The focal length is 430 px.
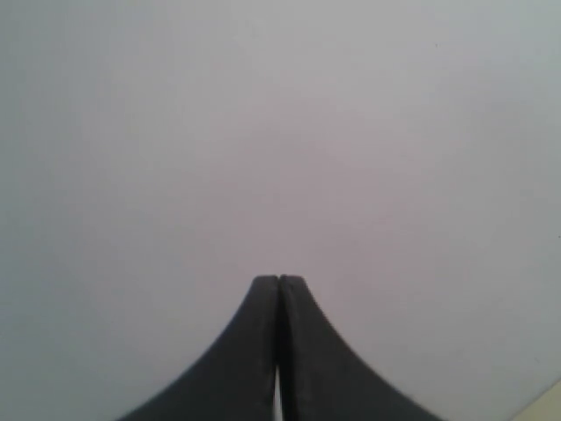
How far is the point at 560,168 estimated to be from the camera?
2.229ft

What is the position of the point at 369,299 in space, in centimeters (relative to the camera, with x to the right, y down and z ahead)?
(13.7, 13.6, 67.8)

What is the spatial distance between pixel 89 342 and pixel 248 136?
39.1 cm

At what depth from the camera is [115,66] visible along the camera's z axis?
0.62 m

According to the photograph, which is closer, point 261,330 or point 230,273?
point 261,330

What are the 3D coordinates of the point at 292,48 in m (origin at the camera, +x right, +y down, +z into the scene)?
(0.018, -0.242, 0.640)

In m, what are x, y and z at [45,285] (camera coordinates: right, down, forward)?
(-0.350, 0.111, 0.655)

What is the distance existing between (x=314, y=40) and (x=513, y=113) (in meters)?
0.33

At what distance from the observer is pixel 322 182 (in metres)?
0.67

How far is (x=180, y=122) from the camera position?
637 mm

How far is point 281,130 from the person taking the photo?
65.3cm

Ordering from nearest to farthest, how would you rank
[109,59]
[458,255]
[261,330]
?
[261,330] < [109,59] < [458,255]

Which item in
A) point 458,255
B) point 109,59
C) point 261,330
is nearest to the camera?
point 261,330

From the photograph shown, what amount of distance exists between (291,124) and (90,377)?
0.48m

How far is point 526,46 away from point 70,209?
0.74m

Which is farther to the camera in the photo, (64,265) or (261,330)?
(64,265)

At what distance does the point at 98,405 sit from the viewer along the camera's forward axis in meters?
0.67

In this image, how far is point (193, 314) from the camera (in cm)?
66.7

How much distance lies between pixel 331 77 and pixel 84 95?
0.36 metres

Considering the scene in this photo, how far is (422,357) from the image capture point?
680 mm

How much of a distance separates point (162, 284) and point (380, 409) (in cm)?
63.6

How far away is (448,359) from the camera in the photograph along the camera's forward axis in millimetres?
680
